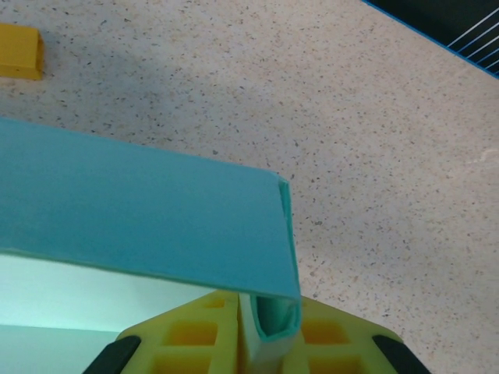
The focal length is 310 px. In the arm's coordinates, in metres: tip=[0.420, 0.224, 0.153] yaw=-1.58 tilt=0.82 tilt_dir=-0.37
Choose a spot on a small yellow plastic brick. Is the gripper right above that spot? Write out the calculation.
Small yellow plastic brick: at (21, 43)
Going straight down, the gripper lands at: (186, 292)
Error right in the image ~ -0.123 m
Error up in the image ~ 0.164 m
Image right, in the arm's axes = (cos(yaw), sin(yaw)) = (cos(-1.58), sin(-1.58)) = (-0.009, -1.000)
Image up, in the arm's axes = (-sin(yaw), cos(yaw)) = (1.000, -0.009)
Move = error right * image right + error up * image up = -0.123 * (-0.009, -1.000) + 0.164 * (1.000, -0.009) = (0.165, 0.122) m
New position = tip + move = (0.420, 0.224) + (0.165, 0.122) = (0.585, 0.346) m
Length of the move = sqrt(0.165**2 + 0.122**2) = 0.205 m
Lined up (within 0.02 m)? 0.205 >= 0.02, so no
